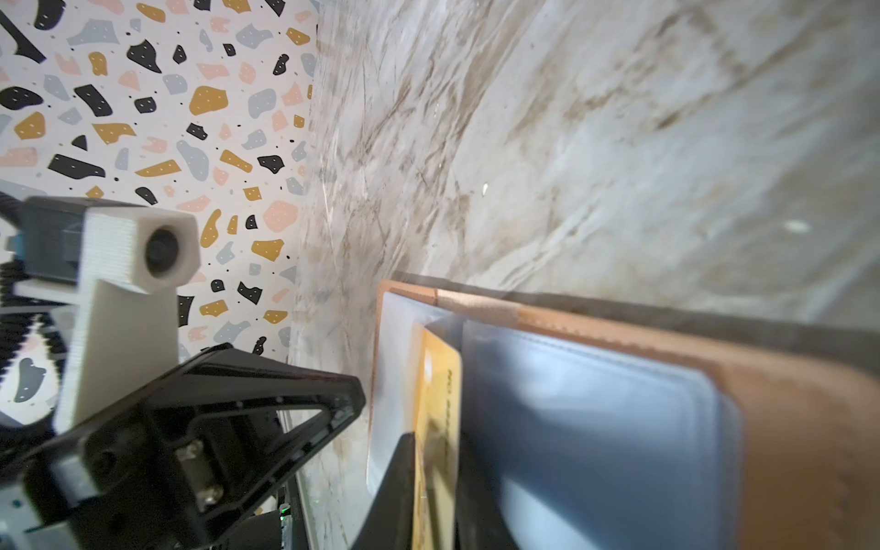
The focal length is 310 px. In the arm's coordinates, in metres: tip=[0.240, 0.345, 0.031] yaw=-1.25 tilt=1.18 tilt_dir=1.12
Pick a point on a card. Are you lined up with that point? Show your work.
Card: pixel (438, 395)
Where the gripper would land if lowered straight down: (477, 442)
Gap right in the picture ≈ 0.006 m (measured in the arm's xy plane; from this camera angle, the point appears left of the landing spot)
Gap up in the picture ≈ 0.016 m
Picture right, in the arm's axes = (cos(yaw), sin(yaw)) = (cos(-1.25), sin(-1.25)) = (0.315, -0.949)
Picture up, in the arm's axes = (-sin(yaw), cos(yaw)) = (0.949, 0.315)
Move = gap right * picture right + gap up * picture up = 0.006 * (0.315, -0.949) + 0.016 * (0.949, 0.315) = (0.017, -0.001) m
New position = tip + move = (0.240, 0.345) + (0.017, -0.001) = (0.257, 0.344) m
Distance to move = sqrt(0.017^2 + (-0.001)^2) = 0.017 m
Lined up (within 0.02 m)? 0.017 < 0.02, so yes
